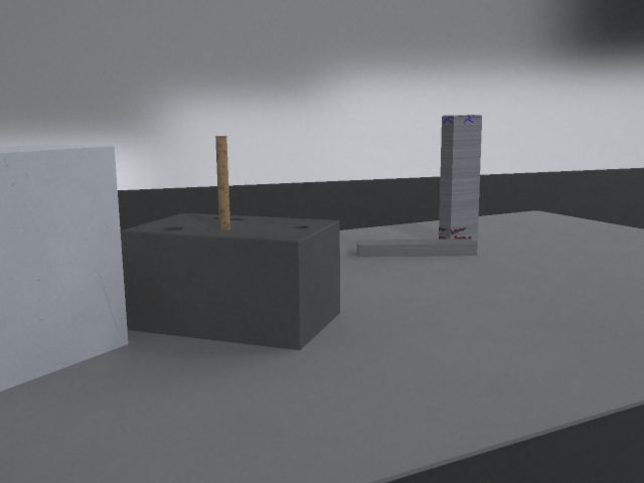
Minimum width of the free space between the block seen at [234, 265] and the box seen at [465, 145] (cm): 16.4 cm
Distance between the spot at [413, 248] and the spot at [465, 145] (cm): 8.0 cm
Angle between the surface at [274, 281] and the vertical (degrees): 0°
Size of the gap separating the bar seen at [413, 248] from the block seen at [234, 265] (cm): 11.5 cm
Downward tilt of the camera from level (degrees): 11°
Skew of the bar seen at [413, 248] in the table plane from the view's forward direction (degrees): 89°
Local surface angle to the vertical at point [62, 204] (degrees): 0°
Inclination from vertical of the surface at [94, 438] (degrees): 90°
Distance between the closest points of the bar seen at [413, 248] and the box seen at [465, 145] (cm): 1.0 cm
